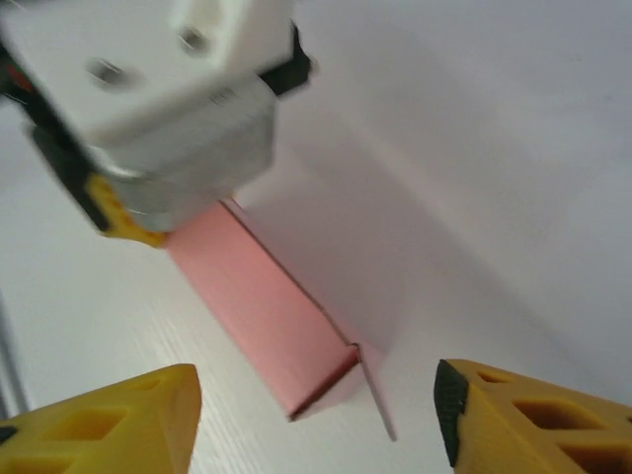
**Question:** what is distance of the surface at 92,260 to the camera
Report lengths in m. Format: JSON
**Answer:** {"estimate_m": 0.300}

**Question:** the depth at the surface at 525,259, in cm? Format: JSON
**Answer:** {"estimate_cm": 24.4}

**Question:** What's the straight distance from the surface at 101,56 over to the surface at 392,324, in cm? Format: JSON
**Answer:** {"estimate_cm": 21.3}

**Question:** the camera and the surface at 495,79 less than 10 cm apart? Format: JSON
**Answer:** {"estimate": false}

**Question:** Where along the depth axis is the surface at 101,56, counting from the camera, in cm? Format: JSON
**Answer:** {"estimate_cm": 7.5}

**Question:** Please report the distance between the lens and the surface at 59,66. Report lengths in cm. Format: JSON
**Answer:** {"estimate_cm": 7.4}

